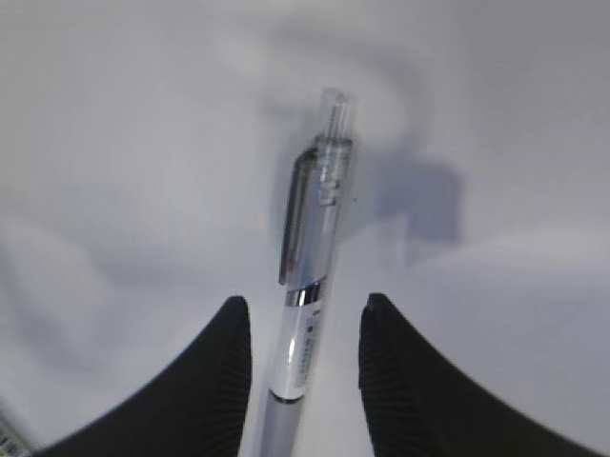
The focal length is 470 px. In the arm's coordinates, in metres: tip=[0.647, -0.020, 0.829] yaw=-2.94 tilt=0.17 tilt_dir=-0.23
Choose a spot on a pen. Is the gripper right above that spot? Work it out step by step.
Pen: pixel (311, 286)
Spot straight below the gripper: (311, 269)
Gap right in the image ≈ 0.000 m
Gap up in the image ≈ -0.005 m
Image right, in the arm's axes = (cos(yaw), sin(yaw)) = (cos(-2.94), sin(-2.94)) = (-0.980, -0.200)
Image up, in the arm's axes = (-sin(yaw), cos(yaw)) = (0.200, -0.980)
Move = gap right × image right + gap up × image up = 0.000 × (-0.980, -0.200) + (-0.005) × (0.200, -0.980) = (-0.001, 0.005) m
Target = tip + move = (0.647, -0.020) + (-0.001, 0.005) = (0.646, -0.015) m
Length of the move = √((-0.001)² + 0.005²) = 0.005 m
Lined up (within 0.02 m)? 0.005 < 0.02, so yes
